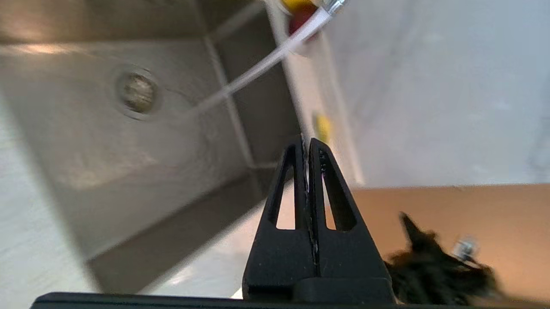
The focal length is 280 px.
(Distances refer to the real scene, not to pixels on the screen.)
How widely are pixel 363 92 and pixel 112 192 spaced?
0.608 m

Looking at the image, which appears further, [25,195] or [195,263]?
[195,263]

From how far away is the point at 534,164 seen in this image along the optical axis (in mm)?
537

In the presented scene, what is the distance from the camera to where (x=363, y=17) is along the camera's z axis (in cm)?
64.0

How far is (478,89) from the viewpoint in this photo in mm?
553

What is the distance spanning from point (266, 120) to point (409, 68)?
0.361 meters

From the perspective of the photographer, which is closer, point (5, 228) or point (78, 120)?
point (5, 228)

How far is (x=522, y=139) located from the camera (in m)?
0.536

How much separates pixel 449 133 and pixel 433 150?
0.052 meters

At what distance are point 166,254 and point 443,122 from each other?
24.34 inches

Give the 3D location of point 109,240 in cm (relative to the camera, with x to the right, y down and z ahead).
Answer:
(-31.3, 15.6, 51.4)

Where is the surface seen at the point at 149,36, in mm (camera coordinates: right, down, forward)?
(-281, -270, 610)

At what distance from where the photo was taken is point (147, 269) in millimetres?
413

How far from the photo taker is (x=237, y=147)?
2.608 ft

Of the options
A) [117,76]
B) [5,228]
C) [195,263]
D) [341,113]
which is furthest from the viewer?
[341,113]

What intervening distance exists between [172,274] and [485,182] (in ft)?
2.100

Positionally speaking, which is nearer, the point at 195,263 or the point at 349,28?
the point at 195,263

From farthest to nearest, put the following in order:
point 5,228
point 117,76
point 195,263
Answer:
point 117,76 > point 195,263 > point 5,228

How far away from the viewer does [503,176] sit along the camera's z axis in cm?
57.2

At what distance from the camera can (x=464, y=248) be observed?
1.782 feet

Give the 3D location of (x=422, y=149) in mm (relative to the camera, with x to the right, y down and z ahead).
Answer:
(346, -20, 657)

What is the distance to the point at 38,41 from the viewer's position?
0.472 m

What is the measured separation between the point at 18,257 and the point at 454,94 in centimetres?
74.3
